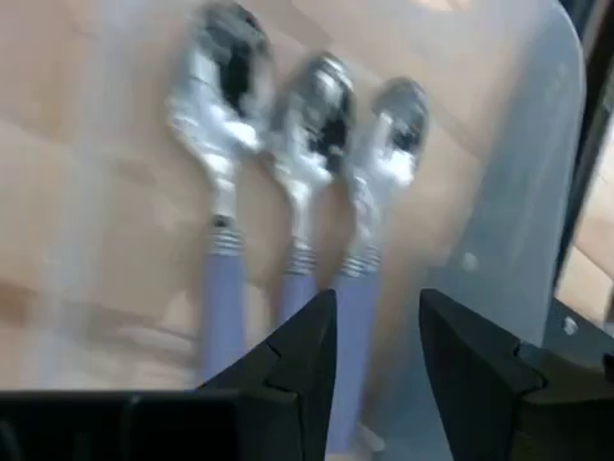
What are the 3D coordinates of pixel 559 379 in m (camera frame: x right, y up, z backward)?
(0.038, -0.022, -0.059)

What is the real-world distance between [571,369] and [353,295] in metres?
0.113

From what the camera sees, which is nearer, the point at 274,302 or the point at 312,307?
the point at 312,307

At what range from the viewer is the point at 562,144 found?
0.805 feet

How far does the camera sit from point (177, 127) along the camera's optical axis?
0.461 ft

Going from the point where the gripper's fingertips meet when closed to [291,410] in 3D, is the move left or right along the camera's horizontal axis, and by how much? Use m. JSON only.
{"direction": "left", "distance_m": 0.022}

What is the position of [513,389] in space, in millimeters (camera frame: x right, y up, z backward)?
(31, -24, -59)

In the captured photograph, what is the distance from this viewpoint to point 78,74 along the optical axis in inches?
5.44

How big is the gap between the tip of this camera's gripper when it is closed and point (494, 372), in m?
0.044

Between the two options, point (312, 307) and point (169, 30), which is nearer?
point (312, 307)

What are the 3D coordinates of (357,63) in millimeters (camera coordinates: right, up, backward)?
(23, 75, -185)

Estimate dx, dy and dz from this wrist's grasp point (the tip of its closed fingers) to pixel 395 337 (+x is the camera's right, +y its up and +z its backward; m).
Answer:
(0.023, -0.033, -0.094)

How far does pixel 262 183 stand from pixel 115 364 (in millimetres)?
83

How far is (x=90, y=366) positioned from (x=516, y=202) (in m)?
0.222

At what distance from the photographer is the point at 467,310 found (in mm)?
89

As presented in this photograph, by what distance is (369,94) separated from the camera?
0.189m

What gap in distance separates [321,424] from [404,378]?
0.139m

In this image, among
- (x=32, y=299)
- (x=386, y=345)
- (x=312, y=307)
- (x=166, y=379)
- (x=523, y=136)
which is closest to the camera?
(x=312, y=307)

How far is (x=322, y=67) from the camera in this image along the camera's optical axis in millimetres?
153

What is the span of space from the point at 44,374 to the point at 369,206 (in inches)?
5.03

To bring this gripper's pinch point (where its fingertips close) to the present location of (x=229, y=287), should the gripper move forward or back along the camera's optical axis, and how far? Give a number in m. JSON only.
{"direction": "forward", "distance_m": 0.046}

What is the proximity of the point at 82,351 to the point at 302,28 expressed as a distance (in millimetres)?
145

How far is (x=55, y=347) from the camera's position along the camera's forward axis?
14.2 centimetres

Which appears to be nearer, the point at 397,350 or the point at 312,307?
the point at 312,307

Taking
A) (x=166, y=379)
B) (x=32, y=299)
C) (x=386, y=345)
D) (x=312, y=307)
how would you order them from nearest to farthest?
(x=312, y=307) → (x=32, y=299) → (x=166, y=379) → (x=386, y=345)

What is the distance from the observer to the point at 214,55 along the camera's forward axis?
0.137 m

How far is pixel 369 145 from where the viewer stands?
169mm
